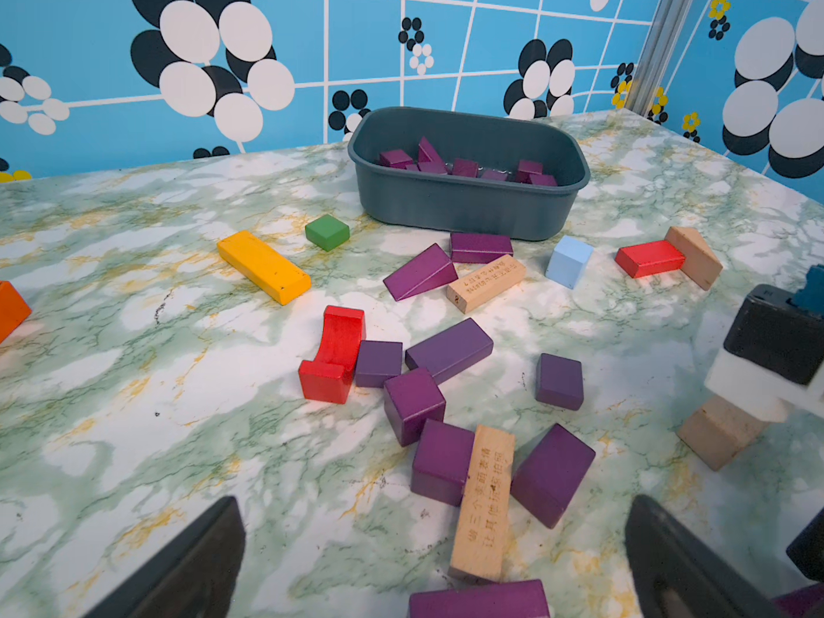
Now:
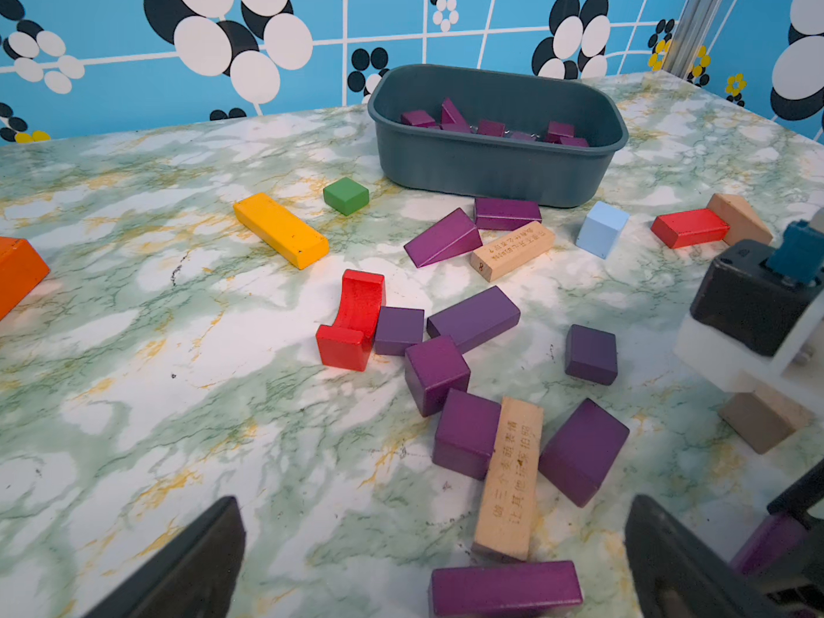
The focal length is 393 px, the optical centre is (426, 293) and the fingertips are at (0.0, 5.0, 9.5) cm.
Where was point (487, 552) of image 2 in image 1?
[462, 576]
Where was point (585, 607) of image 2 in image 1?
out of view
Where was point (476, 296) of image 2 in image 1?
[452, 328]
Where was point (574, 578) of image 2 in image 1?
[542, 596]
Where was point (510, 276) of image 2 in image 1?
[484, 308]
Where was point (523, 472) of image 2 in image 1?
[496, 497]
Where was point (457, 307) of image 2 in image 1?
[434, 339]
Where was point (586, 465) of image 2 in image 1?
[555, 487]
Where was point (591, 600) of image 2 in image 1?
[561, 617]
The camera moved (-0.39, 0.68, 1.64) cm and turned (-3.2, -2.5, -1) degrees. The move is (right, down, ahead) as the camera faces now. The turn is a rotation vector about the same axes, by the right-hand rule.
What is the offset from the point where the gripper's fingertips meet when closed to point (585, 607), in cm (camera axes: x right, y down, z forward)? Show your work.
In image 1: out of view, so can't triangulate
Depth ≈ 17.8 cm
Right of the camera ≈ 7.2 cm
Down from the camera ≈ 13.3 cm
Offset = (right, down, depth) - fingertips = (7.2, 13.3, 17.8) - (0.0, 5.0, 9.5) = (7.2, 8.3, 8.3) cm
Between the fingers? no
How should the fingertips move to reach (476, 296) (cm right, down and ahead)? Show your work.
In image 1: (452, 328)
Lens distortion: small, but non-square pixels can throw off triangulation
Depth ≈ 28.4 cm
Right of the camera = (x - centre x) * depth / focal length = (476 - 426) * 28.4 / 393 = 3.6 cm
Down from the camera = (y - centre y) * depth / focal length = (296 - 293) * 28.4 / 393 = 0.2 cm
Offset = (right, down, depth) - fingertips = (3.6, 0.2, 28.4) - (0.0, 5.0, 9.5) = (3.6, -4.8, 18.9) cm
Between the fingers? no
